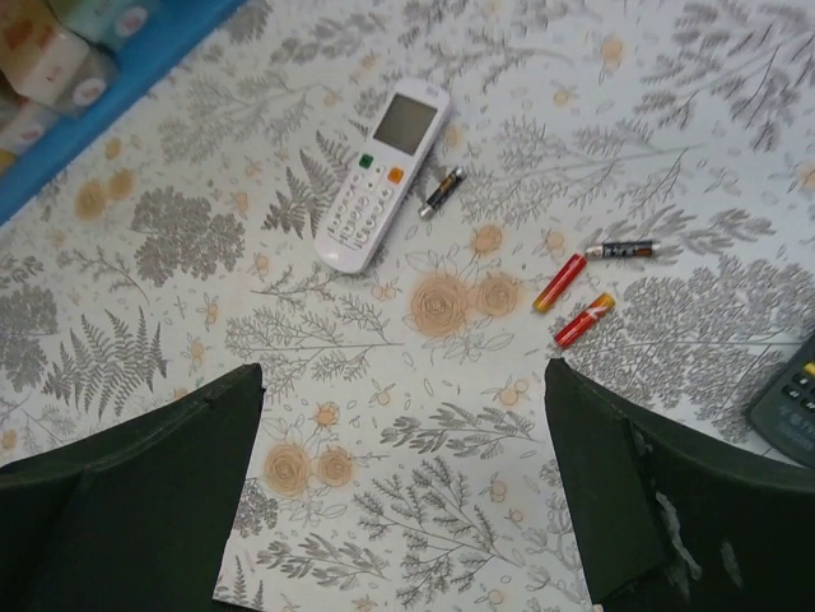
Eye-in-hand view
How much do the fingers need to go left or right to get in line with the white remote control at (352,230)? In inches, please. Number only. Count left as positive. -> +1.5
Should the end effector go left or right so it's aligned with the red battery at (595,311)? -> right
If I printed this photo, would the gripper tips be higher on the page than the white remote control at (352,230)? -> no
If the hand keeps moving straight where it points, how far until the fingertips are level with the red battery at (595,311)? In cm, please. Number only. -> 11.6
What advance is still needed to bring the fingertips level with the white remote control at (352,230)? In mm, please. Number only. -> 189
